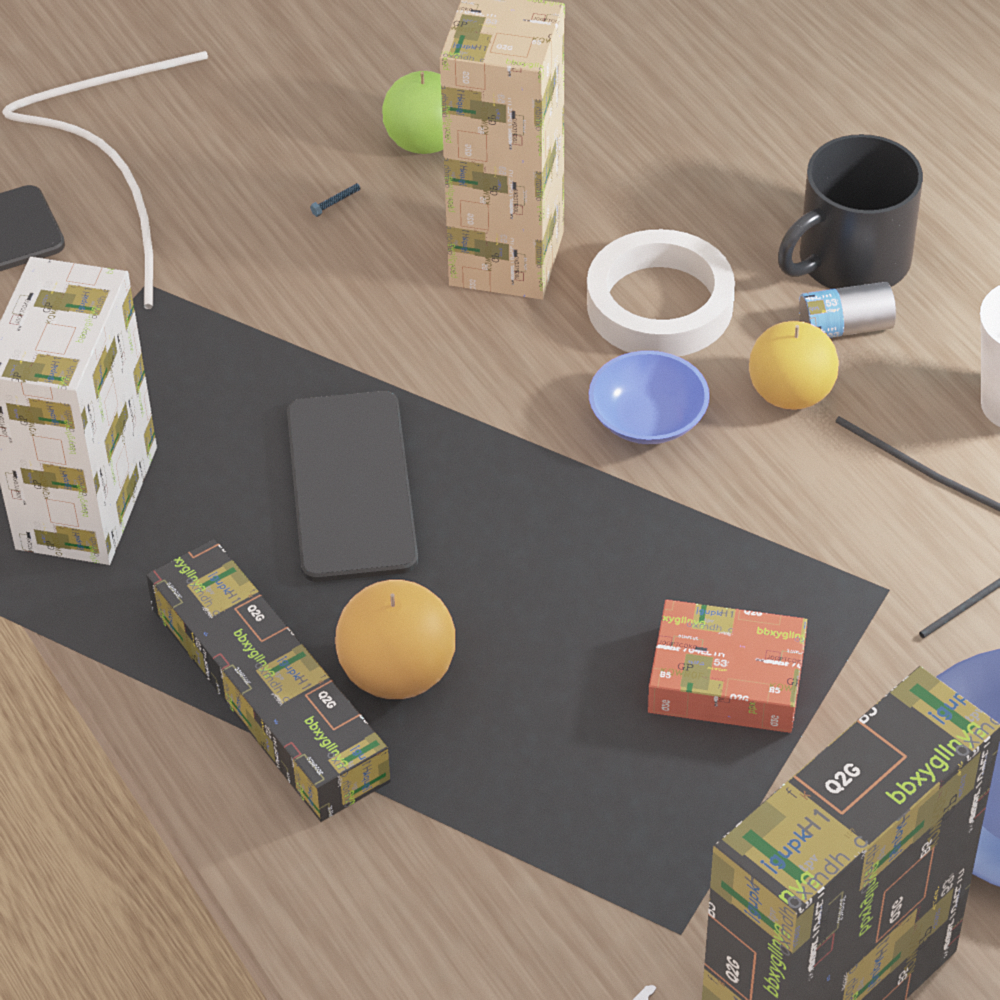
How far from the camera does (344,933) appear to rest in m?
1.658

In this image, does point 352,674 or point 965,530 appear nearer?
point 352,674

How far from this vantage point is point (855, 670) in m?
1.777

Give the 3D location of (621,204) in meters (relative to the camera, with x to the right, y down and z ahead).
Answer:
(0.089, -0.216, 2.055)

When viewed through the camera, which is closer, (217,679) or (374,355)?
(217,679)

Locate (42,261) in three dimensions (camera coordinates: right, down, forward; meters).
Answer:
(-0.290, -0.151, 1.785)

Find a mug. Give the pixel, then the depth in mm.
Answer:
[853, 234], 1948 mm

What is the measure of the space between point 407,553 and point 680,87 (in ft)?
1.648

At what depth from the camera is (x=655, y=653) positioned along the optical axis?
69.03 inches

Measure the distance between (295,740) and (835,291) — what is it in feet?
1.712

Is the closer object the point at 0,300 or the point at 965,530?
the point at 965,530

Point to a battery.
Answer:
(849, 309)

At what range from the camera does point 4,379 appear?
172.0 cm

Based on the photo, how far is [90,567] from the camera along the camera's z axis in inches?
72.47

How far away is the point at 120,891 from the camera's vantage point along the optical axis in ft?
9.111

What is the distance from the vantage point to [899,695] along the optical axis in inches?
58.47

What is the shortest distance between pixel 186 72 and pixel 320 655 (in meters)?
0.576

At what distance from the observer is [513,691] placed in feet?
5.808

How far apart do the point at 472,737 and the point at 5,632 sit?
1.341m
